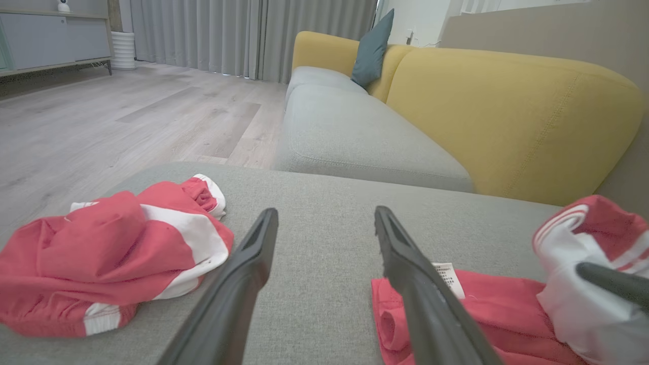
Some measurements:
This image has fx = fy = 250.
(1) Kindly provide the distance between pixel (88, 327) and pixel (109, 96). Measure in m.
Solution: Approx. 2.268 metres.
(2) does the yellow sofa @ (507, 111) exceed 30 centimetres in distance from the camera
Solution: Yes.
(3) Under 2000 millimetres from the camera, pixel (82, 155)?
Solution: Yes.
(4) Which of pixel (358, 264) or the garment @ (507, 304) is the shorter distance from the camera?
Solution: The garment @ (507, 304).
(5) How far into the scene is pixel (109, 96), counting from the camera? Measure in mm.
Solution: Approx. 1745 millimetres.
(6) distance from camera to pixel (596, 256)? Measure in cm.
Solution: Approx. 14.5 centimetres.
